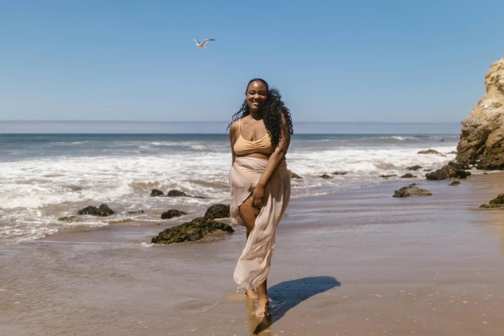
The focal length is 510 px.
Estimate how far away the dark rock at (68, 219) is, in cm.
959.4
